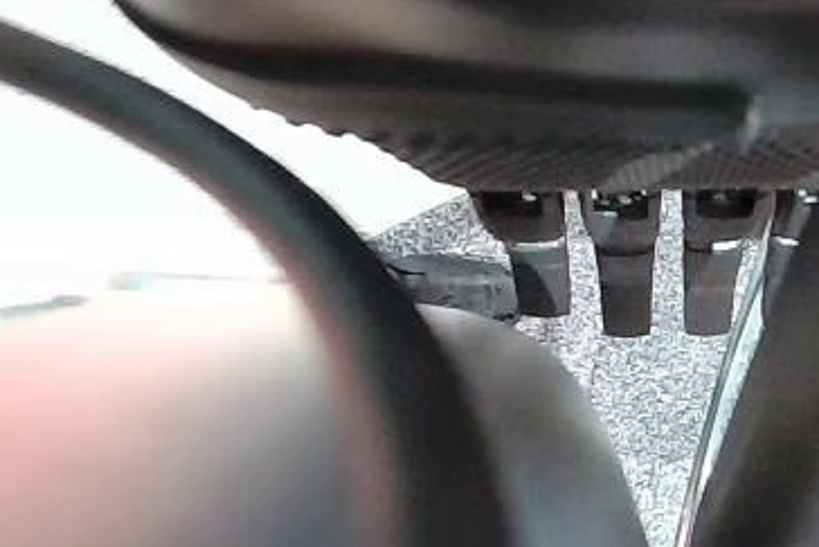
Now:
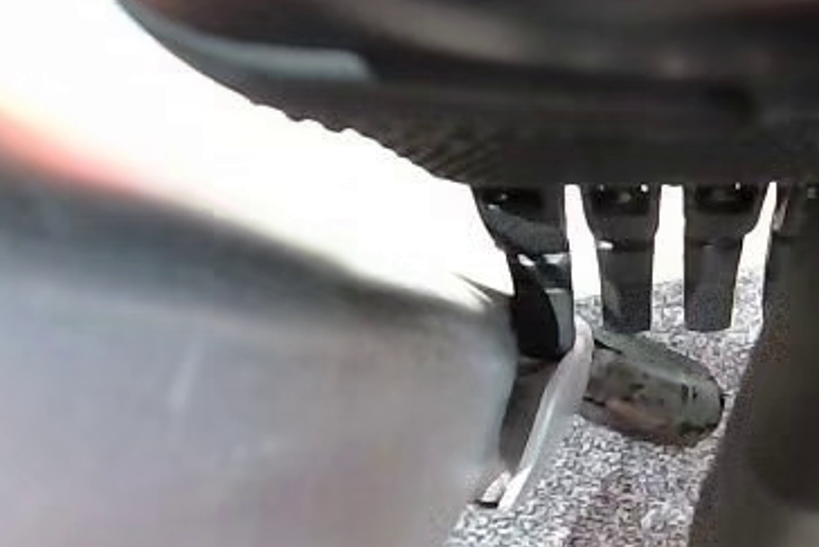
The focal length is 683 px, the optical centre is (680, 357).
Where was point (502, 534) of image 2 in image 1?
hidden
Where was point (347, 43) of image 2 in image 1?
on the gripper
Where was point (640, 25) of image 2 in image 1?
on the gripper
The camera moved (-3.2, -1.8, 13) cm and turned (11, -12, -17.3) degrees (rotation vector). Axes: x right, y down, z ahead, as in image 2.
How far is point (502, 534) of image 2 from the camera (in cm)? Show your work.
Same point in image 1: hidden, so can't triangulate
Estimated depth ≈ 52.5 cm
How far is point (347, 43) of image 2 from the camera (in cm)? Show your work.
Same point in image 1: it moves with the camera, so can't triangulate
Estimated depth ≈ 5.4 cm
